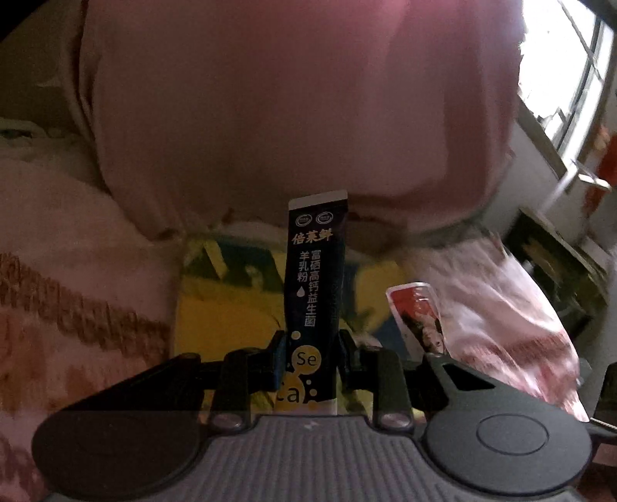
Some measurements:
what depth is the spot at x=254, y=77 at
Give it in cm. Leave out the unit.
39.3
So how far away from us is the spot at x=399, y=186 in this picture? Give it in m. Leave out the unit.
0.538
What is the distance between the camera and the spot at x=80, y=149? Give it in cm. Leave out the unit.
33.5
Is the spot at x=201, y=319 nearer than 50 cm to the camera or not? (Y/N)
Y.
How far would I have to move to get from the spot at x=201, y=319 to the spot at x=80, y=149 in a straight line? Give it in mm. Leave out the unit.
379
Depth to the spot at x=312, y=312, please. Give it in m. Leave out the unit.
0.142
